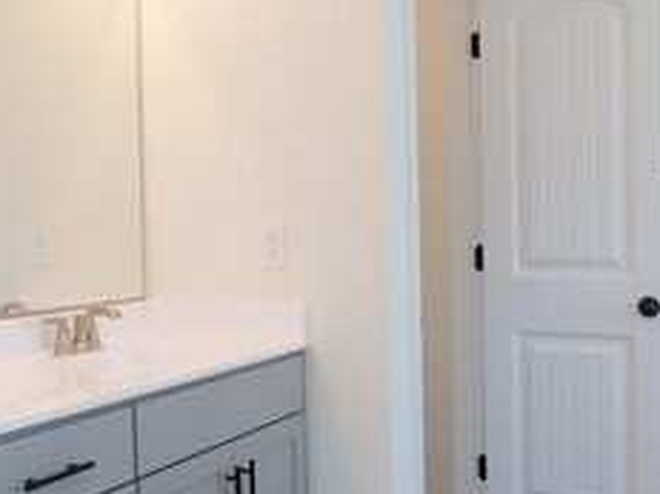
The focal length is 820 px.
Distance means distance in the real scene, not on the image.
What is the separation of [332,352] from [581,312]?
0.91 m

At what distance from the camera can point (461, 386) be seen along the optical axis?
2824 millimetres

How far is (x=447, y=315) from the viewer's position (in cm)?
298

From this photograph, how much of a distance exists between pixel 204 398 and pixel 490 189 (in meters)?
1.32

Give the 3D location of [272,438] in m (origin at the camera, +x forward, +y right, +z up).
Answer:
(2.03, -0.14, -0.47)

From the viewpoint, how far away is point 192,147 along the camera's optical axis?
7.56 feet

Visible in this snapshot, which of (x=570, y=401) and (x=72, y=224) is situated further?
(x=570, y=401)

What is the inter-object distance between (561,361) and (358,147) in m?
1.08

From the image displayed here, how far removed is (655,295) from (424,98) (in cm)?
111

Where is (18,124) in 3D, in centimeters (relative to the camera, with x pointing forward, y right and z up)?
(208, -78, 31)

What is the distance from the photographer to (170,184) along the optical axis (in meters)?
2.35

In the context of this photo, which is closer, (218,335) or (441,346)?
(218,335)

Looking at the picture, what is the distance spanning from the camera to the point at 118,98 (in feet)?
7.59

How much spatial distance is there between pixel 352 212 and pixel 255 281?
348 mm

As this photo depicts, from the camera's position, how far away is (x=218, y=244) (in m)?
2.28

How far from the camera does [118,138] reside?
7.59 ft

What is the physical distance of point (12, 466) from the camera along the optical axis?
4.48 feet

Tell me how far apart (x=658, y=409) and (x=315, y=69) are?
1.47 m

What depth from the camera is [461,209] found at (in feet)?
9.21

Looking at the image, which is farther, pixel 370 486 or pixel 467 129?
pixel 467 129

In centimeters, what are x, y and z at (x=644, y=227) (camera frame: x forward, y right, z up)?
(249, 97, 6)
